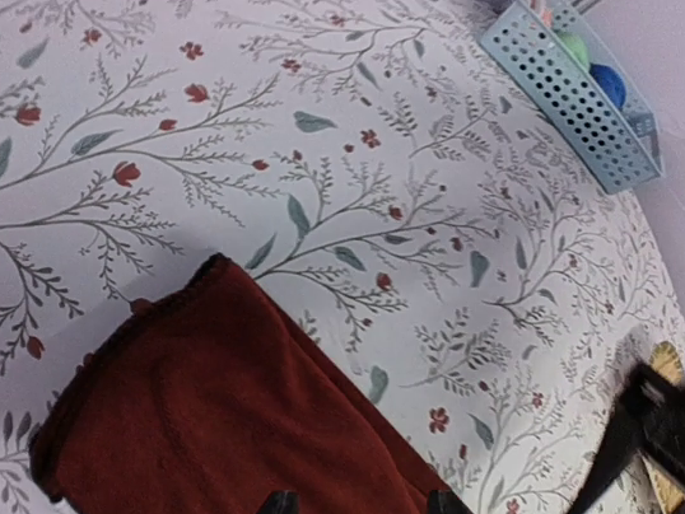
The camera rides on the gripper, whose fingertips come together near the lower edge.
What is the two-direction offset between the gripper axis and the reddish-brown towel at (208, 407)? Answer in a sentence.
To line the gripper up with the reddish-brown towel at (208, 407) in its own frame, it should move 7.2 centimeters to the left and 4.4 centimeters down.
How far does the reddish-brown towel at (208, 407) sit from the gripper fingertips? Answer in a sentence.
The reddish-brown towel at (208, 407) sits 12.0 centimeters from the gripper's fingertips.
